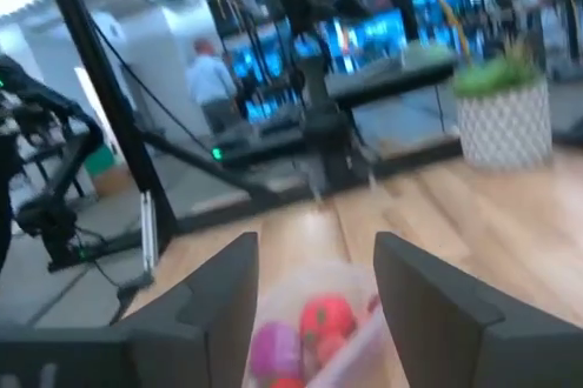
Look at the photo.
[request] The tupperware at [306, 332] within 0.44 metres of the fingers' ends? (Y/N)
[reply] Y
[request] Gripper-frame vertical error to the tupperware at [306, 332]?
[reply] down 0.187 metres
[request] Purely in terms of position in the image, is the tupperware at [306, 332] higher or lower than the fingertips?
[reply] lower
